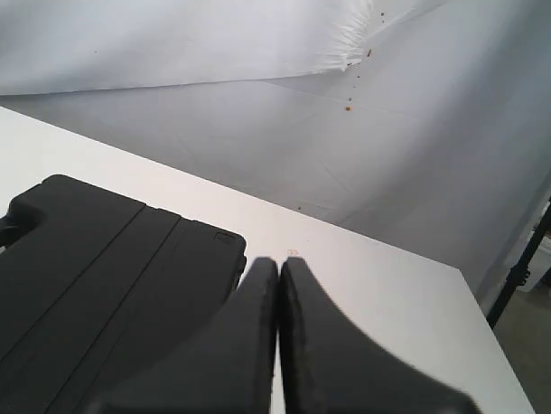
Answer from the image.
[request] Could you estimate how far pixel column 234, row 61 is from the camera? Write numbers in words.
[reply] Ninety-one centimetres
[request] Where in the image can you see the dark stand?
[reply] column 523, row 269
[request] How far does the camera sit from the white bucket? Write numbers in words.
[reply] Not in the image
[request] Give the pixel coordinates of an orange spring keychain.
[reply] Not in view
